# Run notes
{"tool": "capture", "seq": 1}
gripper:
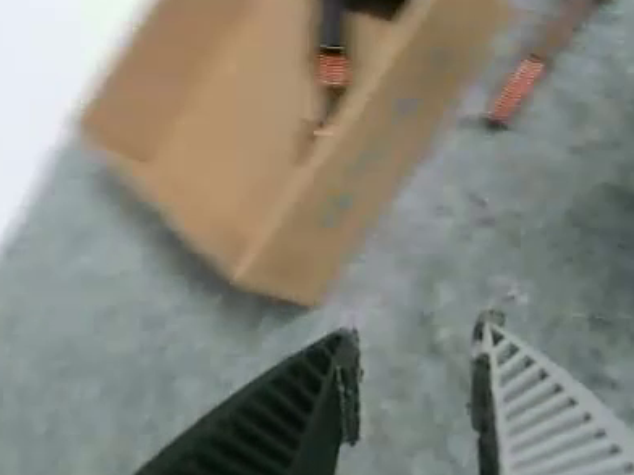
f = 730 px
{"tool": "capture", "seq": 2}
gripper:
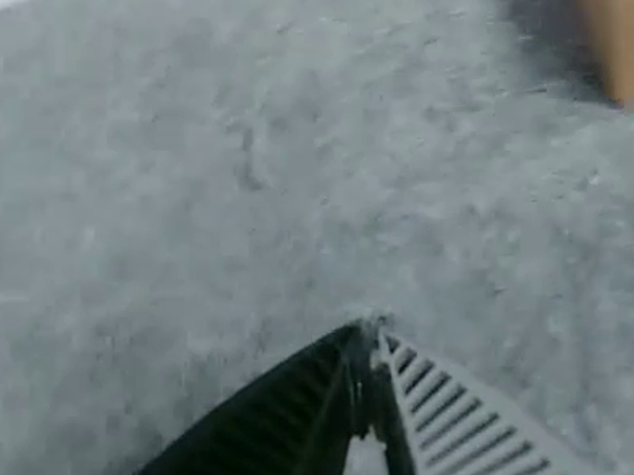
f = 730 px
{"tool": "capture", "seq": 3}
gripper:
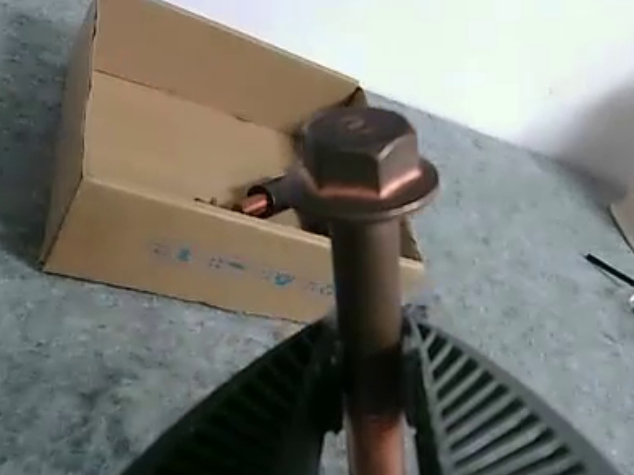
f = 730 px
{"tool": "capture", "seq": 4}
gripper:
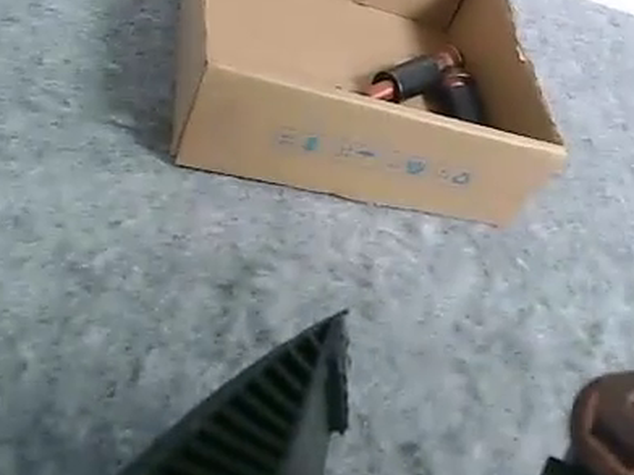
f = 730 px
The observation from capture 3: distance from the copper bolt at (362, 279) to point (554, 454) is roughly 3.7 centimetres
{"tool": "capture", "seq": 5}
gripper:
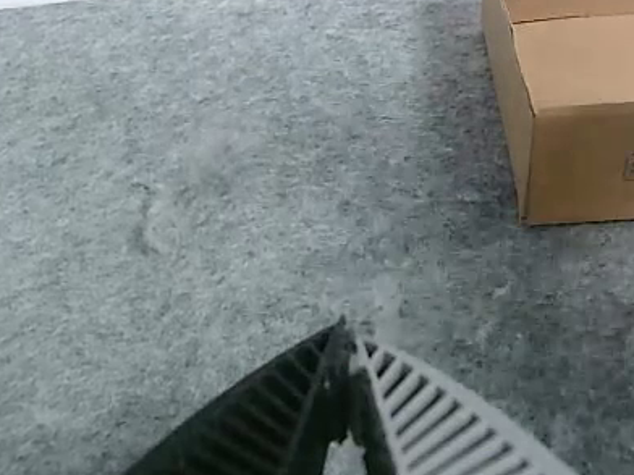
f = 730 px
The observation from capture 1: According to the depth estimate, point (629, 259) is 24.3 centimetres from the camera.
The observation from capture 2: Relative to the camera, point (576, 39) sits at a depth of 28.2 centimetres.
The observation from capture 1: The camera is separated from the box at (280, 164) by 35.6 centimetres.
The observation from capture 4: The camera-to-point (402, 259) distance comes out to 29.4 centimetres.
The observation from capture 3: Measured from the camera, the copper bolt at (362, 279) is 11.1 centimetres away.
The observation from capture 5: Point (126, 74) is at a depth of 38.2 centimetres.
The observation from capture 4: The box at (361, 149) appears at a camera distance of 28.0 centimetres.
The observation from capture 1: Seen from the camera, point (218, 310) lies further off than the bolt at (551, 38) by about 6.9 centimetres.
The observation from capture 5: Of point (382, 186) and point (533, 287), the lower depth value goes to point (533, 287).
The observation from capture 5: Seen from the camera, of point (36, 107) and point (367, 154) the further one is point (36, 107).
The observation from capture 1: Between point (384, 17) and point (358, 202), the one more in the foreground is point (358, 202).
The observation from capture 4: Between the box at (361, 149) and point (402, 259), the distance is 4.8 centimetres.
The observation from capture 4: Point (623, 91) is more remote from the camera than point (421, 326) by 18.2 centimetres.
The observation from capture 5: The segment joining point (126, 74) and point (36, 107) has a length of 4.5 centimetres.
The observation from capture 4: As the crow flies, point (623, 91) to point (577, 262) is 18.1 centimetres.
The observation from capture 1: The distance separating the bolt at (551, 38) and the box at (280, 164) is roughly 13.9 centimetres.
